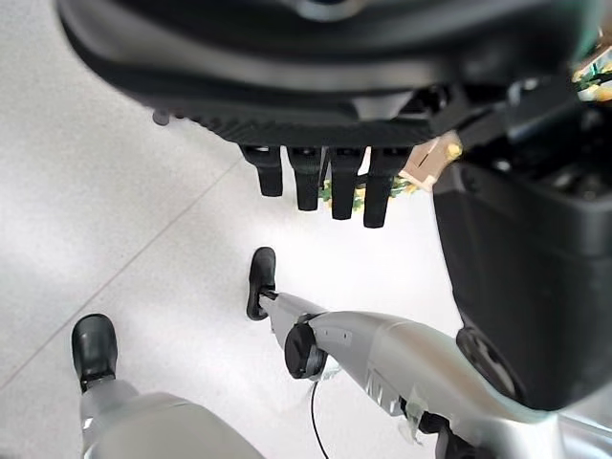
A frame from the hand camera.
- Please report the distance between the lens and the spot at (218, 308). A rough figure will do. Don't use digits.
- twenty-six inches
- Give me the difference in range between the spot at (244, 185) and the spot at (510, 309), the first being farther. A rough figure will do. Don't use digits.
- twenty-five inches
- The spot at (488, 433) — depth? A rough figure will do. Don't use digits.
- nine inches
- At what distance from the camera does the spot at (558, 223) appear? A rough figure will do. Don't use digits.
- two inches
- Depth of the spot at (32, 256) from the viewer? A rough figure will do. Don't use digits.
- nineteen inches
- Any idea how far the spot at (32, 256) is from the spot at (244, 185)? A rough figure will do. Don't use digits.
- sixteen inches
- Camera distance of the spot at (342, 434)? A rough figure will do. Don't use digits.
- thirty-two inches
